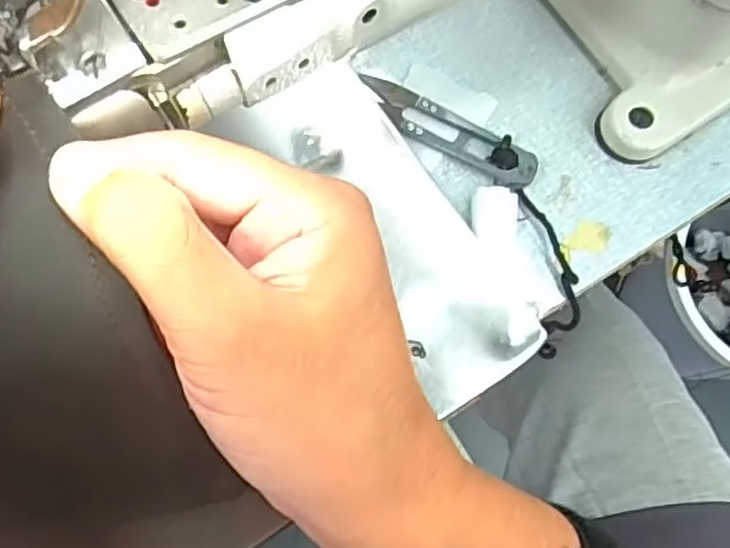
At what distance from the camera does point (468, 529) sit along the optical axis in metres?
0.188

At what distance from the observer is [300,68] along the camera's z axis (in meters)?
0.219

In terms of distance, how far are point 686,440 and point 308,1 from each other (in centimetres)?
37.1

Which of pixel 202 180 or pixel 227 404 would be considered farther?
pixel 202 180

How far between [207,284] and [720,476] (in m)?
0.394

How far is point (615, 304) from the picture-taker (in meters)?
0.490

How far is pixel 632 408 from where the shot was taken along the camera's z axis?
1.462 ft

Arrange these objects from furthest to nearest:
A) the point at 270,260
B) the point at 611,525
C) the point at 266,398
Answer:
the point at 611,525, the point at 270,260, the point at 266,398

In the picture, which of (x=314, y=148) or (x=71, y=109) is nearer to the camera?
(x=71, y=109)

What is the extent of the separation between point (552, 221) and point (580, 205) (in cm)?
1.8

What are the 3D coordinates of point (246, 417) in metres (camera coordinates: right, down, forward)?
(-0.028, 0.034, 0.165)

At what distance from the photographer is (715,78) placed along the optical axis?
34.8 centimetres

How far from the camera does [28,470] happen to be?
0.729 feet

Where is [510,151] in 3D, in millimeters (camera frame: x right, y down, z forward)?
(72, -61, 344)

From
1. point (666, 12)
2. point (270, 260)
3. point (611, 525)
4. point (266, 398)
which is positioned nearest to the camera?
point (266, 398)

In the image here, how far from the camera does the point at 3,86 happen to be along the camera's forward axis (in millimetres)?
182

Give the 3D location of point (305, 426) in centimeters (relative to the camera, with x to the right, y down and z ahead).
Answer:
(-1.4, 3.7, 16.6)

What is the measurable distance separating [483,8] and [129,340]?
0.281 metres

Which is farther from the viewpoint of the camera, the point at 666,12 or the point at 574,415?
the point at 574,415

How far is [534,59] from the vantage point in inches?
14.44

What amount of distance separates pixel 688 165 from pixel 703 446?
192 millimetres

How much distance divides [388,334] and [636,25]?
0.243 m

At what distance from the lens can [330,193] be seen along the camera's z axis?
185 millimetres
